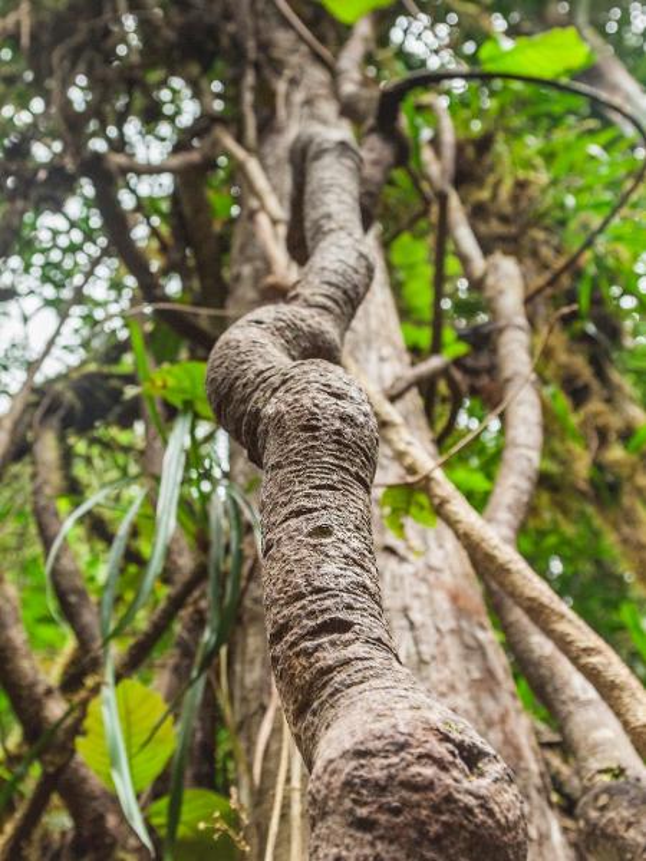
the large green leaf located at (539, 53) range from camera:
2.33 meters
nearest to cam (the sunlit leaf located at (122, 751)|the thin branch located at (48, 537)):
the sunlit leaf
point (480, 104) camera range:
2.89 meters
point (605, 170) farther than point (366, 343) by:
0.89 meters
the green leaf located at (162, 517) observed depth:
1.42 meters
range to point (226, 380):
1.05 meters
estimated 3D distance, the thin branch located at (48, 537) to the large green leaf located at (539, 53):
1.36 meters
